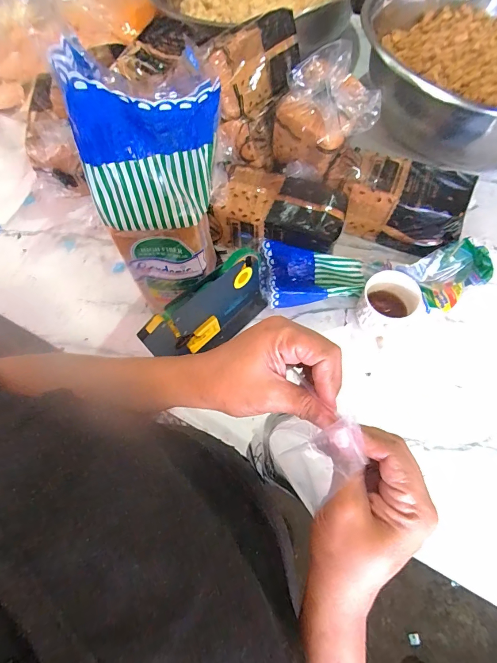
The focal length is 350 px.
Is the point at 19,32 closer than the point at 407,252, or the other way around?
the point at 407,252

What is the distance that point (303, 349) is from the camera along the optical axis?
23.2 centimetres

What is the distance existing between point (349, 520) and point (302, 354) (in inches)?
4.06

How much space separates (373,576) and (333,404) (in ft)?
0.34

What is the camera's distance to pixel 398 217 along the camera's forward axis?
2.003 feet

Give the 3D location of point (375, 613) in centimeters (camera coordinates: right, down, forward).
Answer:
(38.5, 85.5, 106.7)

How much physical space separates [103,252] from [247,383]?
0.60 meters

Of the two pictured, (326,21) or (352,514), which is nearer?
(352,514)

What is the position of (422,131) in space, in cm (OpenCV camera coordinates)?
(35.2, -40.3, 70.8)

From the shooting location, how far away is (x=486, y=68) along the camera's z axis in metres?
0.71

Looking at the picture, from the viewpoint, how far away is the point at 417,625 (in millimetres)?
996

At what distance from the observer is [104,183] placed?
15.12 inches

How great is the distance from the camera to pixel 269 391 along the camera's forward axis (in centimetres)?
23.8

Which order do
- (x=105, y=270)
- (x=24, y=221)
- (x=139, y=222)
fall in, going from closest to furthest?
(x=139, y=222)
(x=105, y=270)
(x=24, y=221)

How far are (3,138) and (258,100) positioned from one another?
65.7 cm

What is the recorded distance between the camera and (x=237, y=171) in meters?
0.63

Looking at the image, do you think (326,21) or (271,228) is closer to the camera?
(271,228)

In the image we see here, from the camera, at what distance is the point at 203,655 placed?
158mm

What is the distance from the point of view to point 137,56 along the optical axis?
2.051 ft

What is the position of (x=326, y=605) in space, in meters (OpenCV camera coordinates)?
(0.048, 0.168, 0.215)

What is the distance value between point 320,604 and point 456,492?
37.2 centimetres

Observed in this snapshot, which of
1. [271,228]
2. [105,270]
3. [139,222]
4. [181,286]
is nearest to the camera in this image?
[139,222]

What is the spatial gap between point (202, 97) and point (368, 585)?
14.93 inches
